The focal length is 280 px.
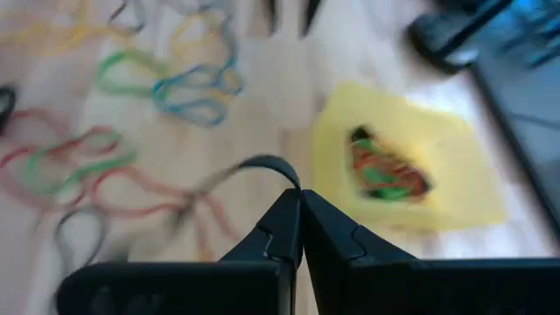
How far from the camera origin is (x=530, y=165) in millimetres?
435

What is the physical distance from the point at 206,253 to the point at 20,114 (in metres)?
0.180

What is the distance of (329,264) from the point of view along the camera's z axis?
7.5 centimetres

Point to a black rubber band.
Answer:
[254, 163]

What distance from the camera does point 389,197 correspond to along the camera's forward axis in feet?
0.939

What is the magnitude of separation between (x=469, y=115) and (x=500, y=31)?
3.405 metres

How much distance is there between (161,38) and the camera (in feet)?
0.998

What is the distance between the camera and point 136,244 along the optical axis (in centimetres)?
20.7

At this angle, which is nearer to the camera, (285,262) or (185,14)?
(285,262)

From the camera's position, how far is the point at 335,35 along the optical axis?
43.0 centimetres

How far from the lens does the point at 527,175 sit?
0.436m

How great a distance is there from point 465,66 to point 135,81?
514 mm

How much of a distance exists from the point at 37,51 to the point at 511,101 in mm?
3110

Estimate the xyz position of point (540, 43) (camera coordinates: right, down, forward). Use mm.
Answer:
(2529, -1094, 2732)

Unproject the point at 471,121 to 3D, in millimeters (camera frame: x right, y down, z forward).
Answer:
(314, -58, 461)

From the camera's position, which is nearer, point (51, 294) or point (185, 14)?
point (51, 294)

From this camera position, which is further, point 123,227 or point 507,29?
point 507,29

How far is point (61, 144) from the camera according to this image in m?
0.219
